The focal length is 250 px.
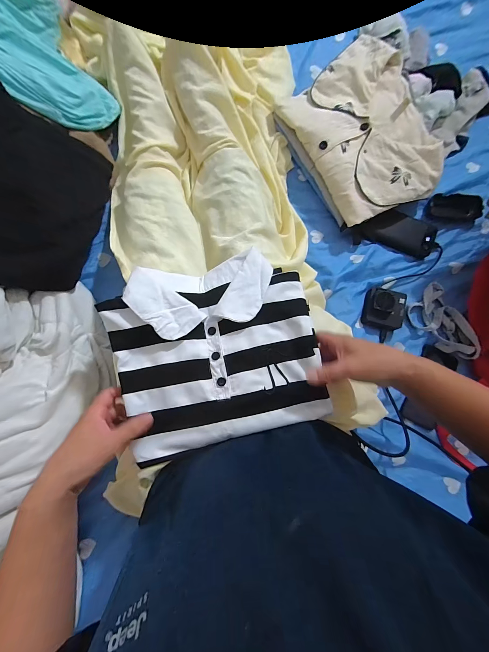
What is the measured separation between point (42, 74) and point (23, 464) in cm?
63.2

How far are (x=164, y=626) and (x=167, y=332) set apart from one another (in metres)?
0.264

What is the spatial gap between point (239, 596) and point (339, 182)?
0.602 m

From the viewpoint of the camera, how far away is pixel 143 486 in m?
0.344

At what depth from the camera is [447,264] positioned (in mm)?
566

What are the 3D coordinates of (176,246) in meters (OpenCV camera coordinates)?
(-0.118, -0.138, 0.441)

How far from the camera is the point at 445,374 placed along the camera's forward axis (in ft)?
0.926

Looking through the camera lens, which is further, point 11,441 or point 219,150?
point 219,150

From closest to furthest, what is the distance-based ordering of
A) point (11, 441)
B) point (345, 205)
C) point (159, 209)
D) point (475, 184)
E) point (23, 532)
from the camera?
point (23, 532), point (11, 441), point (159, 209), point (345, 205), point (475, 184)

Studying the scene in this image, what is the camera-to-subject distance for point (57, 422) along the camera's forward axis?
39.3 centimetres

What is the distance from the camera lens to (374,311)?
525mm

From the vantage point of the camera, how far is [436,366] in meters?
0.283

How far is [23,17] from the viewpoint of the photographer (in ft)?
1.601

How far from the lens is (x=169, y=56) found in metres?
0.479

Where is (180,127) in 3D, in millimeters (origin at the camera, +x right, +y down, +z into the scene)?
(-134, -417, 533)

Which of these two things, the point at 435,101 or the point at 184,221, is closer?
the point at 184,221

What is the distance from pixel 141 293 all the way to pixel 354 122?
0.535 meters

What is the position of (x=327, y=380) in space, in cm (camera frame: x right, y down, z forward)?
(10.2, 6.8, 31.4)

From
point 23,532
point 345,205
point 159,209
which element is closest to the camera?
point 23,532

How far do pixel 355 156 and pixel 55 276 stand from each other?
0.599m

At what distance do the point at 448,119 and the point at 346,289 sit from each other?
452 mm

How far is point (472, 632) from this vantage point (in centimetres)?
13.3

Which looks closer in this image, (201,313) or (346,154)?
(201,313)
